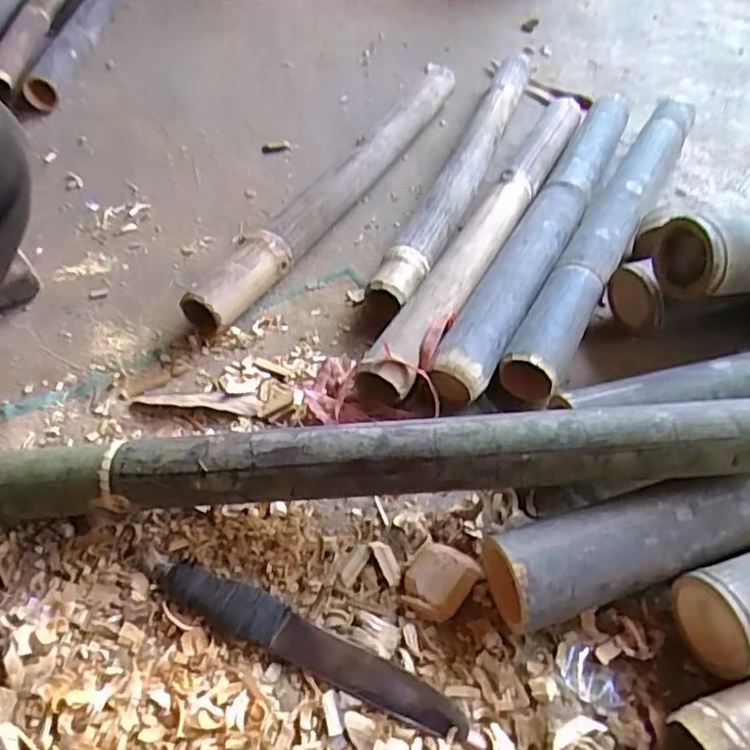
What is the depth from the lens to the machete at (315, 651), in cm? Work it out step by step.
Opposite edges: (163, 576), (468, 723)
Real size parallel to the image plane: about 26.2 cm
Size in pixels = sqrt((468 - 163)^2 + (723 - 576)^2) = 339 px
Focal length: about 600 px
Depth = focal length * real size / size in pixels = 600 * 26.2 / 339 = 46.4 cm
